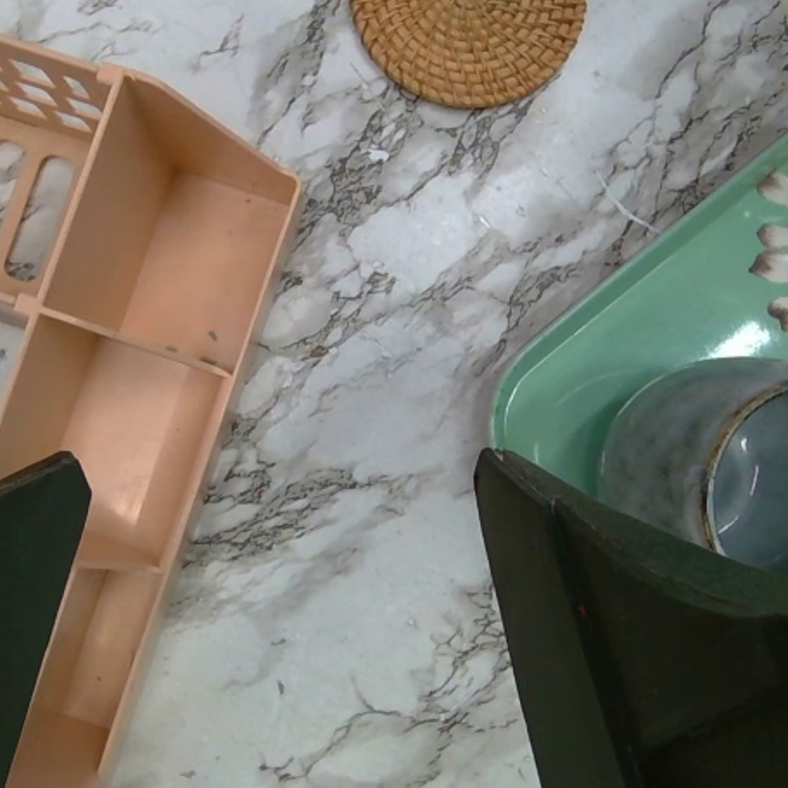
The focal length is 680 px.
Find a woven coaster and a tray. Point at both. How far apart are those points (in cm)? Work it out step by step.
Woven coaster: pixel (469, 31), depth ≈ 30.5 cm
Tray: pixel (733, 282), depth ≈ 30.1 cm
Gap across the image ≈ 16.4 cm
Depth gap = 30.5 - 30.1 = 0.4 cm
Straight-line distance = √(gap across the image² + depth gap²) = √(16.4² + 0.4²) = 16.4 cm
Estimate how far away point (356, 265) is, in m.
0.30
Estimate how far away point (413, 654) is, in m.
0.30
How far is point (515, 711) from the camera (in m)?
0.30
